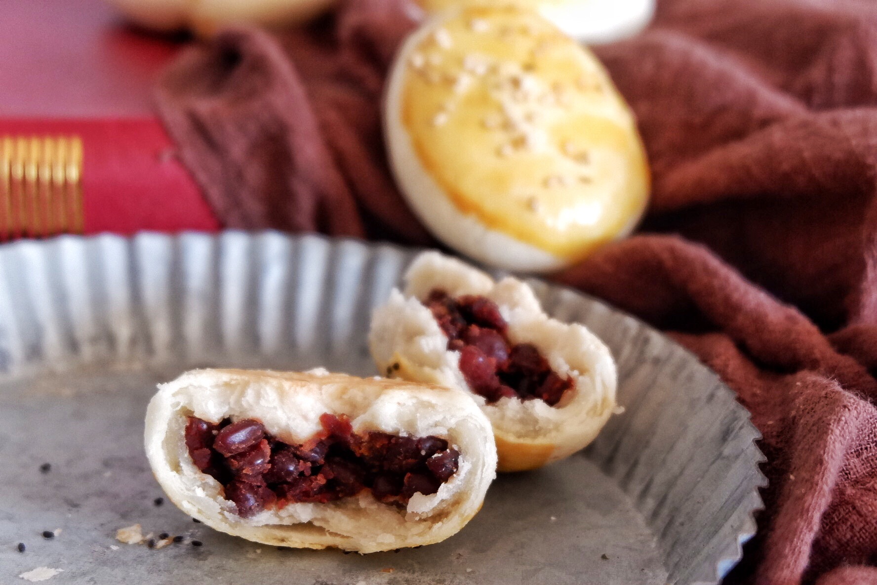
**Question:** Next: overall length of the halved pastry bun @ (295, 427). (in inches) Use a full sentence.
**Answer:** Along its longest axis, the halved pastry bun @ (295, 427) measures 2.4 inches.

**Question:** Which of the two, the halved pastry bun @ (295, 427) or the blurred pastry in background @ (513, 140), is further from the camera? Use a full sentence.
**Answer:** Of the halved pastry bun @ (295, 427) and the blurred pastry in background @ (513, 140), the one farther from the camera is the blurred pastry in background.

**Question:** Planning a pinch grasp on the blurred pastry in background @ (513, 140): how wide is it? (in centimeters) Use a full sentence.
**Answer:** Edge to edge, the blurred pastry in background @ (513, 140) spans 6.4 centimeters.

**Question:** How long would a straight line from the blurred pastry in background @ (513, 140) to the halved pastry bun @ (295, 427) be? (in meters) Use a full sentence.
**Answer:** The direct distance between the blurred pastry in background @ (513, 140) and the halved pastry bun @ (295, 427) works out to 0.094 meters.

